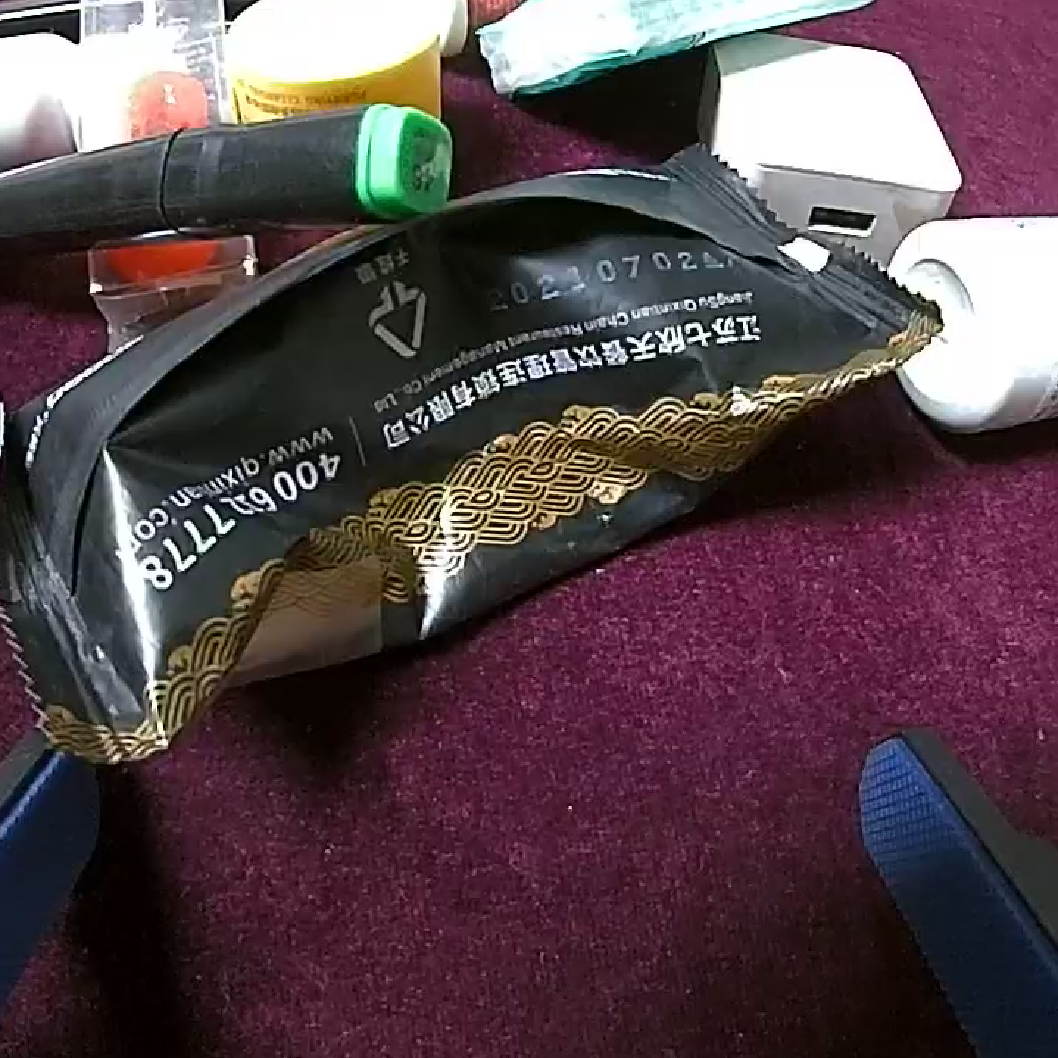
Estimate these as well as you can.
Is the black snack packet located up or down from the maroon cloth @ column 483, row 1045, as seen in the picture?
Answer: up
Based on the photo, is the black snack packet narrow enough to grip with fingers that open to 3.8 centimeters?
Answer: no
